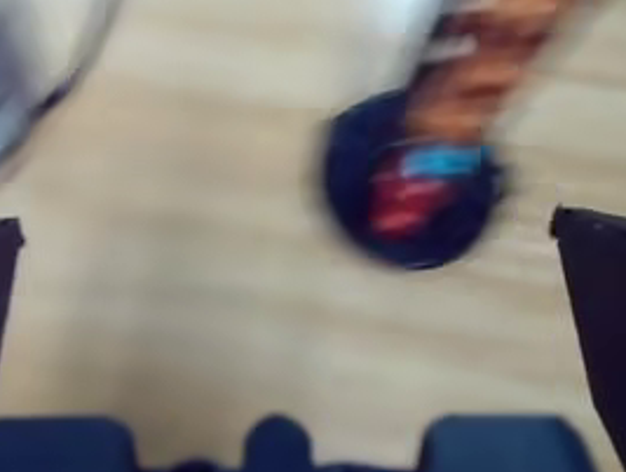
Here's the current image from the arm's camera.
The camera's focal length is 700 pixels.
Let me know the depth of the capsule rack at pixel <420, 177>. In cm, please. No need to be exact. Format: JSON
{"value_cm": 31}
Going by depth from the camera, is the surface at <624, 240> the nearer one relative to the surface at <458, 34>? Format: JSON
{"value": true}
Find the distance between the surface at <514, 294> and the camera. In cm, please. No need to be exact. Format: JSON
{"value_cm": 39}
